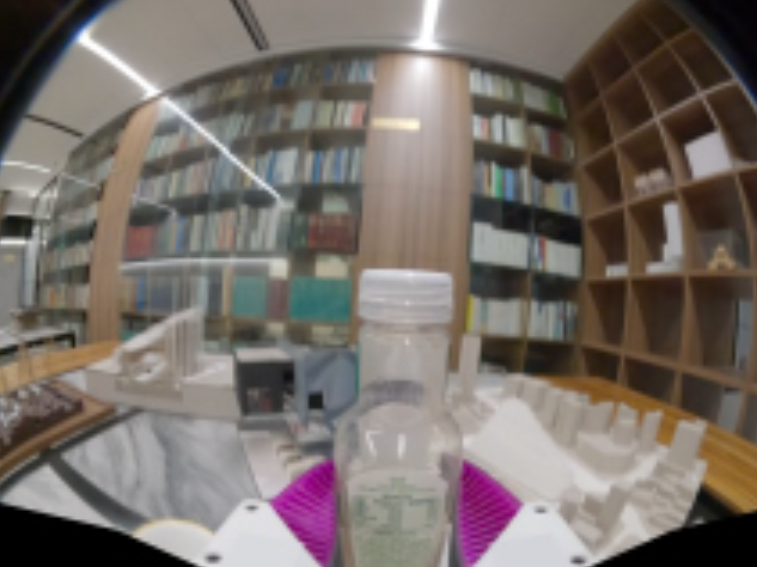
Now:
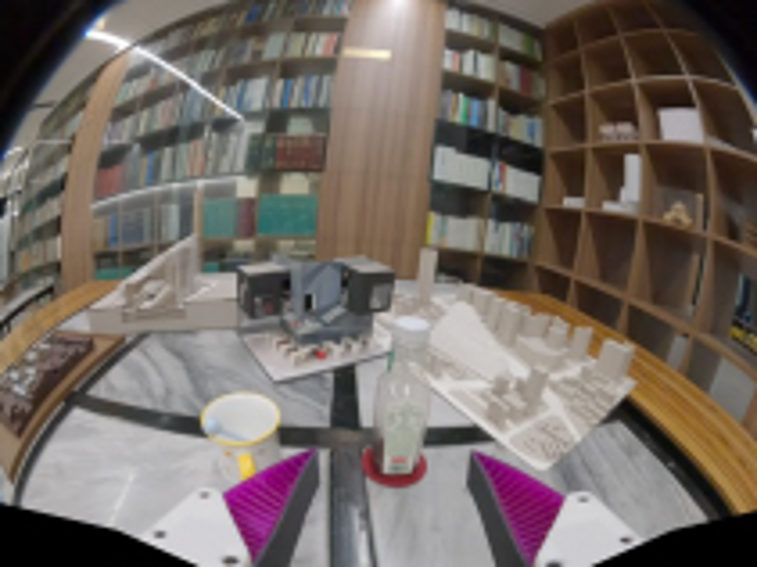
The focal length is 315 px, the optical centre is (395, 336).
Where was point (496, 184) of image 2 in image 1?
[537, 262]
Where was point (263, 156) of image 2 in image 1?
[295, 233]
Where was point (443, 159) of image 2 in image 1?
[481, 238]
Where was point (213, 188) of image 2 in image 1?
[245, 266]
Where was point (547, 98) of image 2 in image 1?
[578, 160]
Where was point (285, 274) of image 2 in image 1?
[287, 364]
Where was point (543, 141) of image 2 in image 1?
[579, 208]
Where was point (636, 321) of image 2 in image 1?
[689, 389]
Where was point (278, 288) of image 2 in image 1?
[279, 381]
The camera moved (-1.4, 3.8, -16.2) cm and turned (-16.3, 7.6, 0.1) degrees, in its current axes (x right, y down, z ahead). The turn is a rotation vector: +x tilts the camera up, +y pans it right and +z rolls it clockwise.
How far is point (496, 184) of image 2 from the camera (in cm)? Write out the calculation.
In image 1: (537, 262)
Lens distortion: too large to triangulate
Depth by eye ≈ 213.0 cm
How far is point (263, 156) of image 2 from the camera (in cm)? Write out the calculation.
In image 1: (295, 233)
Lens distortion: too large to triangulate
Depth by eye ≈ 179.2 cm
